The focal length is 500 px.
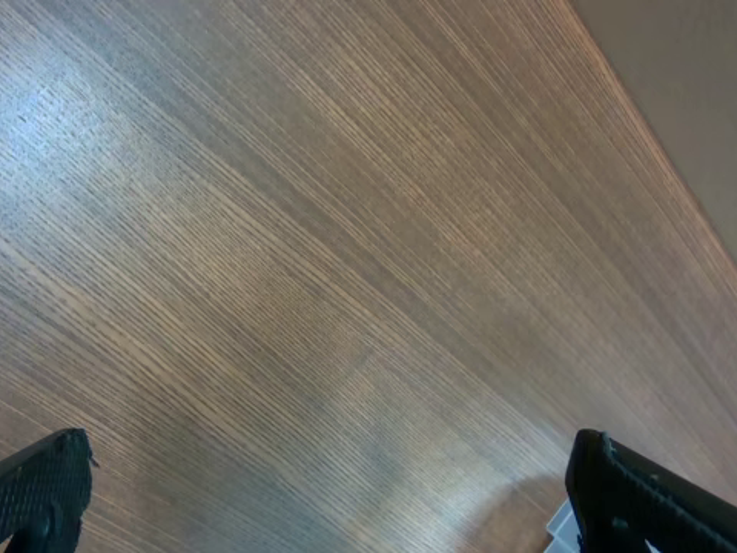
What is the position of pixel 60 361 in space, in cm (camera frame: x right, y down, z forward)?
(-16.0, 4.4, 24.7)

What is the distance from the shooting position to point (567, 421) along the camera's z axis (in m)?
0.39

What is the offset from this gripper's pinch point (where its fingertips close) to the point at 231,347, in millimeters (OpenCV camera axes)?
(-72, 7, 187)

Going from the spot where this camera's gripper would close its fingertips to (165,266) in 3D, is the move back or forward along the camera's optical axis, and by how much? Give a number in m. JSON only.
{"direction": "forward", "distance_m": 0.170}

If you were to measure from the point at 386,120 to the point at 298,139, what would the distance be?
0.192 feet

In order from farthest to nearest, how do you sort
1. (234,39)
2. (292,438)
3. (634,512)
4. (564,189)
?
(564,189)
(292,438)
(234,39)
(634,512)

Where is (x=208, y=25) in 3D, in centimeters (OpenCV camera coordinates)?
(-8.8, -13.8, 26.7)

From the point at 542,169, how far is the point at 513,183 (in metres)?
0.03

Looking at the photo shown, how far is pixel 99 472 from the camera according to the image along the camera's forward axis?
257 mm

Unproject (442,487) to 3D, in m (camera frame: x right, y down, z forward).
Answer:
(0.050, 0.145, 0.345)

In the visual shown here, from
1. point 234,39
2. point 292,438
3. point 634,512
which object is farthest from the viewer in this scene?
point 292,438

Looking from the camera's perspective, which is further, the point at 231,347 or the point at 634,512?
the point at 231,347

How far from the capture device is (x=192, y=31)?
0.866ft

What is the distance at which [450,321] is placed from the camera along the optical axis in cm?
34.0

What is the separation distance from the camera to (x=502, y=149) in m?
0.35

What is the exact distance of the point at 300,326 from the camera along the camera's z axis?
0.30 metres

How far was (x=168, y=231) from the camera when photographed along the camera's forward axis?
0.27m

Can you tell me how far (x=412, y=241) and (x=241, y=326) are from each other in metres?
0.12

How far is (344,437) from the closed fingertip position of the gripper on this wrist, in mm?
229

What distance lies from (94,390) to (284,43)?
220 millimetres

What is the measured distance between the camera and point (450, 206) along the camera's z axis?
1.097 ft

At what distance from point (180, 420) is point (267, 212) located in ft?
0.42

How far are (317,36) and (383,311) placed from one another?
0.17 m

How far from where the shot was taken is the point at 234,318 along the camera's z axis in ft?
0.92

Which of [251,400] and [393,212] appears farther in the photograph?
[393,212]

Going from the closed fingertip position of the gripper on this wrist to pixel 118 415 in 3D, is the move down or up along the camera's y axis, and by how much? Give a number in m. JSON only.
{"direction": "down", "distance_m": 0.041}
